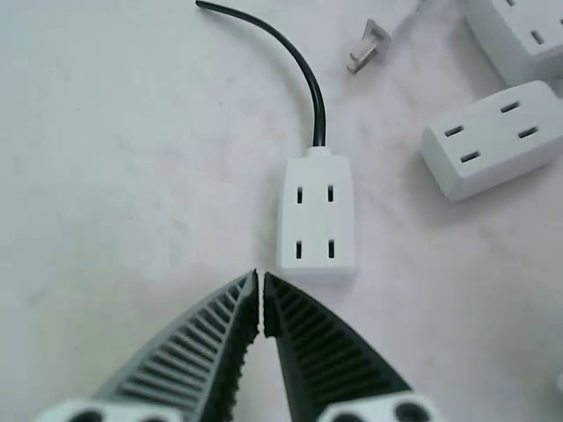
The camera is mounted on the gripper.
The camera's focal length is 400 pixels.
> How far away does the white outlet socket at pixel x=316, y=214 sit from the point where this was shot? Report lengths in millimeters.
That's 148 millimeters.
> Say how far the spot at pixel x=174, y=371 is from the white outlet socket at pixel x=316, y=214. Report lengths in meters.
That's roughly 0.079 meters.
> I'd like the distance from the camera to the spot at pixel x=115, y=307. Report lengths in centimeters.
About 17.5 centimeters from the camera.
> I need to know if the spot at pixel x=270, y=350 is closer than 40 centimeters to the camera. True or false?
true
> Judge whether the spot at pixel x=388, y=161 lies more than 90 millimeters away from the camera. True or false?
true
